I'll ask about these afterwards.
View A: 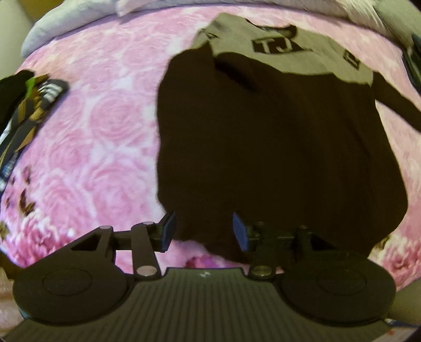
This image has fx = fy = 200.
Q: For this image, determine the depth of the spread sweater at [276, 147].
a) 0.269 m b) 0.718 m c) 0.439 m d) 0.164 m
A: a) 0.269 m
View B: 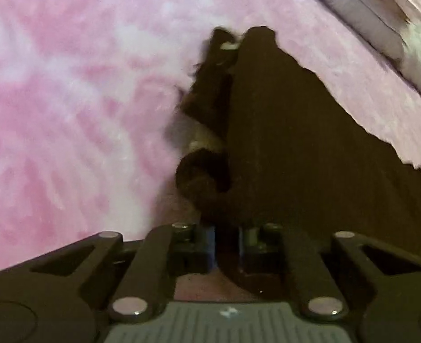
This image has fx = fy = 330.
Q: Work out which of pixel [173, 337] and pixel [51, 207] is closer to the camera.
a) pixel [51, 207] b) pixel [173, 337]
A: b) pixel [173, 337]
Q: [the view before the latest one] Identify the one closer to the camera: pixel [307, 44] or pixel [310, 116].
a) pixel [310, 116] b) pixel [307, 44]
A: a) pixel [310, 116]
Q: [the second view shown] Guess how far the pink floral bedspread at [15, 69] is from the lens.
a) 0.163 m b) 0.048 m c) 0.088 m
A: a) 0.163 m
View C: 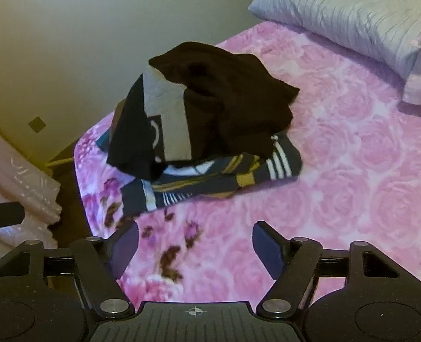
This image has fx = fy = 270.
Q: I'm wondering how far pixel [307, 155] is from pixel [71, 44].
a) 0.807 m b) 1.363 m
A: b) 1.363 m
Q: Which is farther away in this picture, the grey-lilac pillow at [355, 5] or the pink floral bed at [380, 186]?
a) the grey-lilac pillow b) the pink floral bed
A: a) the grey-lilac pillow
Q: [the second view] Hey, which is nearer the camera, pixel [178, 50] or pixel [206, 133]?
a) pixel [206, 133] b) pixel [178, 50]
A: a) pixel [206, 133]
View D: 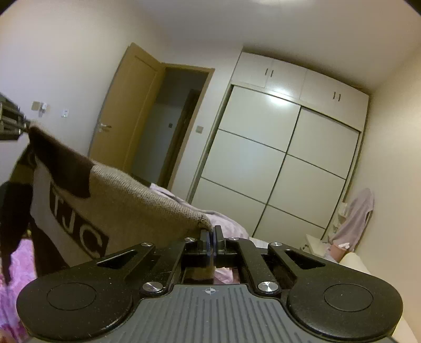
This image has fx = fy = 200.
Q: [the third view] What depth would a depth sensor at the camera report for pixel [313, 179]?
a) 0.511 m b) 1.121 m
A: a) 0.511 m
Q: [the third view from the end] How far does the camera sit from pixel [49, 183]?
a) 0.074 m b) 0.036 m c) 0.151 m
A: c) 0.151 m
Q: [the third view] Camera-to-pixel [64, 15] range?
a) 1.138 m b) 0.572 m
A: a) 1.138 m
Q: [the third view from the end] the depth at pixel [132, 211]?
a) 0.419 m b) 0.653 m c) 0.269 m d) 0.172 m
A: d) 0.172 m
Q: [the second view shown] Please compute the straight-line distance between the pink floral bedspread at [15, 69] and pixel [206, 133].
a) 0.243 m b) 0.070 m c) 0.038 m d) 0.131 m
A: d) 0.131 m
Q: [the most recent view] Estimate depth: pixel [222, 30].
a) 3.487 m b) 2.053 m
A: b) 2.053 m
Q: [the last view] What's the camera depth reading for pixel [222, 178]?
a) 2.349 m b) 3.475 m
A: a) 2.349 m
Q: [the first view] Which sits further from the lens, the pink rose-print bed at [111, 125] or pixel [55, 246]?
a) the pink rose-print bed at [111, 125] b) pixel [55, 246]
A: a) the pink rose-print bed at [111, 125]
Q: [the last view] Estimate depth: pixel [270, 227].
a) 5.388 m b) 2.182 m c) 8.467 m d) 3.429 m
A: b) 2.182 m
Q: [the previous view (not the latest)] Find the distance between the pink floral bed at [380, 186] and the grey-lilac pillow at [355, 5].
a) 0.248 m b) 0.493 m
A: b) 0.493 m
